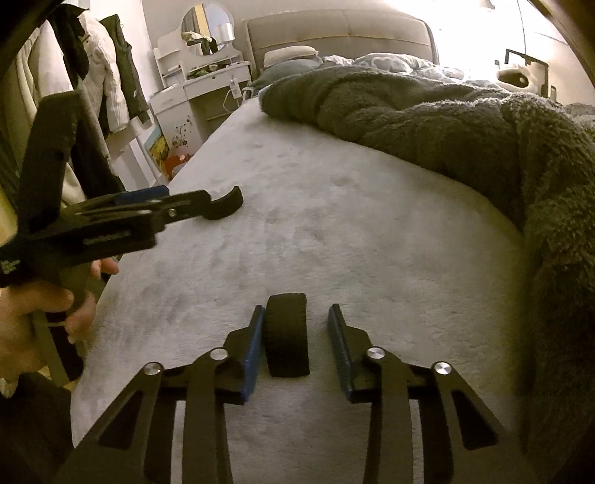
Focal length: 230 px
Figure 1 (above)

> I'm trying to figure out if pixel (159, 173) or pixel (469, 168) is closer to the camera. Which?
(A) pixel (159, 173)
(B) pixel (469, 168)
(B)
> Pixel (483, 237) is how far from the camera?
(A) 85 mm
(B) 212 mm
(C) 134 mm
(C)
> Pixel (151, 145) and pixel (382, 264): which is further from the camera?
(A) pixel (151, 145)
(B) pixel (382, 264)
(A)
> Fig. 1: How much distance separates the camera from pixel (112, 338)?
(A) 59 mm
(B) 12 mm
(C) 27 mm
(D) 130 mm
(D)
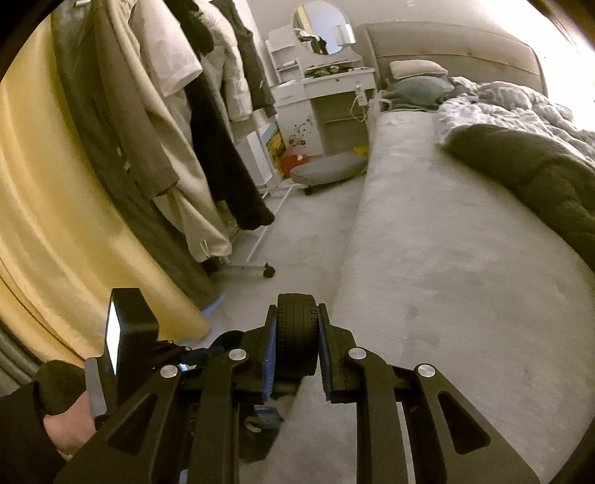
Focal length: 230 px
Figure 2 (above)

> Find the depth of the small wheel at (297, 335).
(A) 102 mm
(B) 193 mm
(A)
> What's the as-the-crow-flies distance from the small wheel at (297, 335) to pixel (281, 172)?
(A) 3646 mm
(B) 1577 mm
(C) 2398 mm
(B)
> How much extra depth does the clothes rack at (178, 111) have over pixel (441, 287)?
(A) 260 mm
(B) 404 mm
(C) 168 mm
(A)
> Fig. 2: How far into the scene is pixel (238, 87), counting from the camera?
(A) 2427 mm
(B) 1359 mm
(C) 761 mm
(C)
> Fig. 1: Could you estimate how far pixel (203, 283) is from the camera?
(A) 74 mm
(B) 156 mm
(B)
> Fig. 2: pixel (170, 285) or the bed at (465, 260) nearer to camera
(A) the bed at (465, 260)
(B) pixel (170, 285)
(A)
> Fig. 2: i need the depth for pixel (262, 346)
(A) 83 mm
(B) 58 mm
(A)
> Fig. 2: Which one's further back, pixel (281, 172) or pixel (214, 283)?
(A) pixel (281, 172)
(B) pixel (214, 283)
(A)
